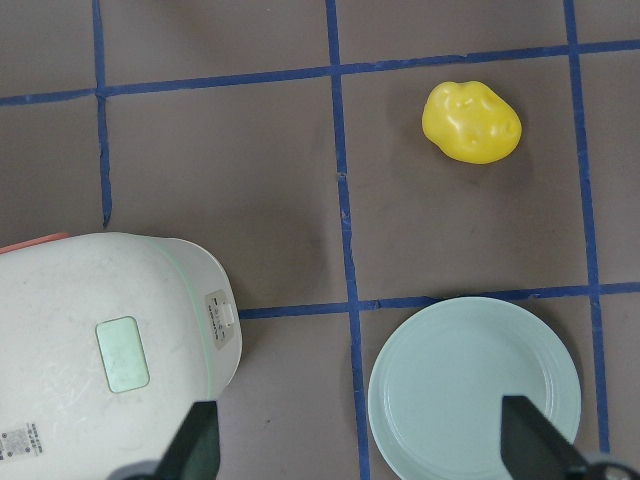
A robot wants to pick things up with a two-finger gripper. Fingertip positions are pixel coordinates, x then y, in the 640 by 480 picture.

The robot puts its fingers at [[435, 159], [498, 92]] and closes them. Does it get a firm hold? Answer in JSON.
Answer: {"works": true}

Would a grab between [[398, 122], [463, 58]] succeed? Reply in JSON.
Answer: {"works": false, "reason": "slips"}

